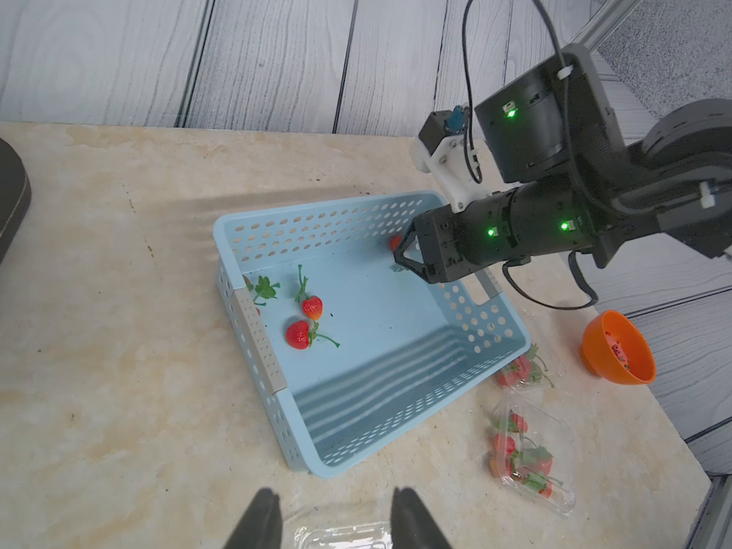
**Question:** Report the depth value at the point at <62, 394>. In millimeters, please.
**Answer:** approximately 227 mm

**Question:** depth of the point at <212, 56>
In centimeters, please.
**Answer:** approximately 38.1 cm

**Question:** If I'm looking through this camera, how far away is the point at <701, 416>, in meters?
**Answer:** approximately 0.676 m

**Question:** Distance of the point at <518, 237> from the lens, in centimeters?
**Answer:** approximately 28.9 cm

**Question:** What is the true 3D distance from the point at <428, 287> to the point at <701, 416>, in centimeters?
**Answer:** approximately 57.3 cm

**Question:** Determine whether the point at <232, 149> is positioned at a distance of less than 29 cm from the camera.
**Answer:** nope

